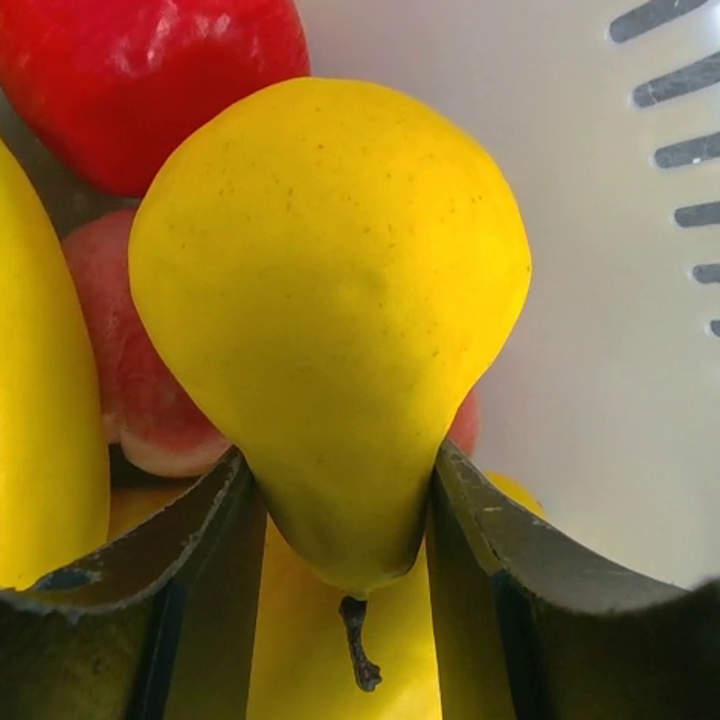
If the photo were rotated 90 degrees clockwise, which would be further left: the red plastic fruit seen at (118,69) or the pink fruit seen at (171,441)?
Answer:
the pink fruit
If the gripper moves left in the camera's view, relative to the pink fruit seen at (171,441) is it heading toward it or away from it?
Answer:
toward it
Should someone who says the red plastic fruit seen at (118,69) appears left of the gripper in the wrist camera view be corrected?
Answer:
no
